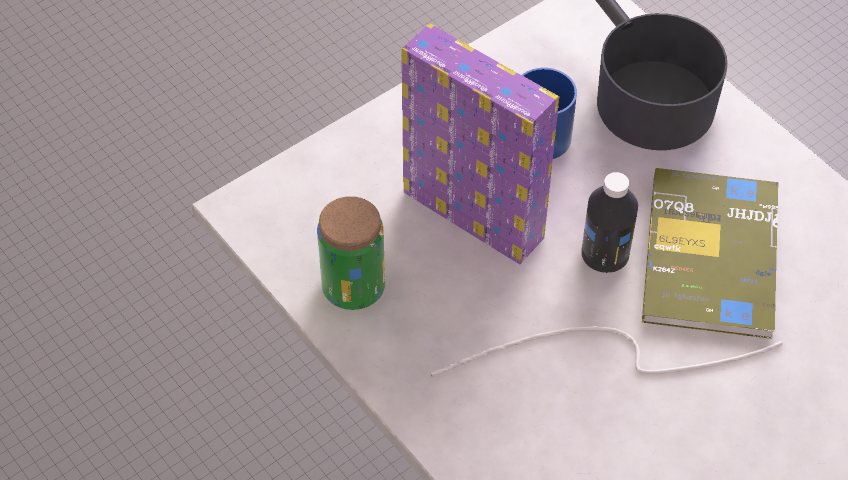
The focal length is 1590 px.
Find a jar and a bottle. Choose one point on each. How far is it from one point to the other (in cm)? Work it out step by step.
Jar: pixel (351, 253), depth ≈ 191.7 cm
Bottle: pixel (609, 225), depth ≈ 197.1 cm
Offset across the image ≈ 31.9 cm
Depth offset = 197.1 − 191.7 = 5.4 cm
Straight-line distance = √(offset across the image² + depth offset²) = √(31.9² + 5.4²) = 32.4 cm
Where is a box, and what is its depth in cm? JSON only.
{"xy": [477, 142], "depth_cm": 193.2}
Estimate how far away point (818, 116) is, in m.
3.12
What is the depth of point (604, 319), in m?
2.01
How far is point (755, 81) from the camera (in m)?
3.18
